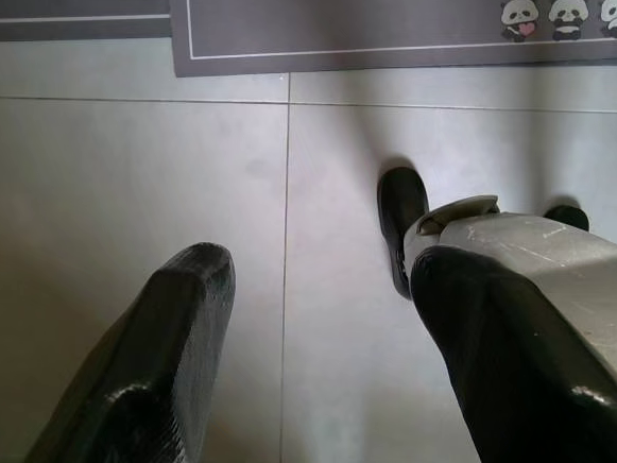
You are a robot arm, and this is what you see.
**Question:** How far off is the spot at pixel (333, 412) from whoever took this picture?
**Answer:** approximately 0.707m

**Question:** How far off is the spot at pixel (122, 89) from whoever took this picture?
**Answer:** approximately 0.605m

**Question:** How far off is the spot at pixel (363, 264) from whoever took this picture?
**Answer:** approximately 0.650m

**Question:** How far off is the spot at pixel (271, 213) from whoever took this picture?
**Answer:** approximately 0.637m

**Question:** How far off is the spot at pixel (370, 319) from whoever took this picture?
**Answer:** approximately 0.668m

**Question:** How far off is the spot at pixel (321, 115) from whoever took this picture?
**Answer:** approximately 0.608m

